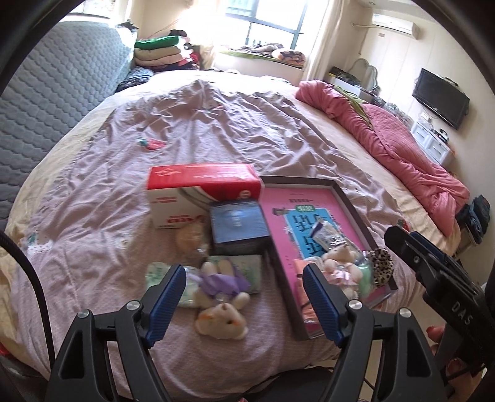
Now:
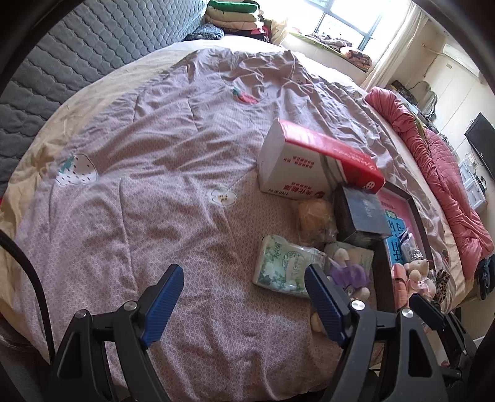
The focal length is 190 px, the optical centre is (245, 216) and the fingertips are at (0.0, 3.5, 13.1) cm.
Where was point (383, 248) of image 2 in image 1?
[273, 249]
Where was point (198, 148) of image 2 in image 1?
[109, 207]
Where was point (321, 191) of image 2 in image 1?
[200, 215]
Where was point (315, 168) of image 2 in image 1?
[180, 200]
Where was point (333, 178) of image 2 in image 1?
[202, 202]
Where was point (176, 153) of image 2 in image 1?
[96, 215]
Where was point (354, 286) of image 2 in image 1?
[226, 292]
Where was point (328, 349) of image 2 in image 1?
[224, 351]
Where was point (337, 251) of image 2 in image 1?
[203, 265]
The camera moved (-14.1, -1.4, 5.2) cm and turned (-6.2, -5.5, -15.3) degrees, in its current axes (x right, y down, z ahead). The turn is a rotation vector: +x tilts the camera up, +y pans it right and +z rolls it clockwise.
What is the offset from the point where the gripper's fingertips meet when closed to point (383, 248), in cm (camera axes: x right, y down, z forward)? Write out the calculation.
In image 1: (273, 249)
Lens distortion: too large to triangulate
Estimated depth: about 22.0 cm
Right of the camera: about 19.9 cm
Down from the camera: about 4.7 cm
From the fingertips = (right, down, depth) - fingertips = (19.9, 4.7, 22.0) - (0.0, 3.5, 13.1) = (19.9, 1.2, 8.9) cm
Between the fingers? no
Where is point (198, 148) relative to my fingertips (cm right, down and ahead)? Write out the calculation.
In image 1: (109, 207)
Lens distortion: too large to triangulate
Estimated depth: about 25.5 cm
Right of the camera: about -6.8 cm
Down from the camera: about -9.8 cm
From the fingertips = (right, down, depth) - fingertips = (-6.8, -9.8, 25.5) - (0.0, 3.5, 13.1) = (-6.8, -13.3, 12.4) cm
Between the fingers? no
